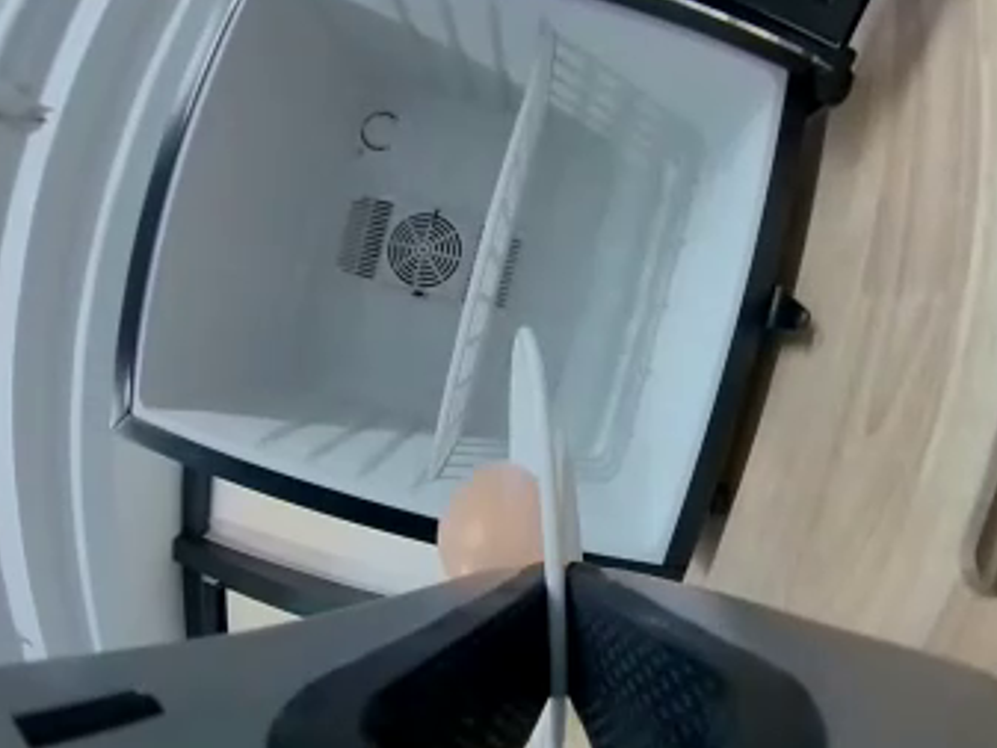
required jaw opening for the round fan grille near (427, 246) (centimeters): 8.0
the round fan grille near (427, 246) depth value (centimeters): 46.4
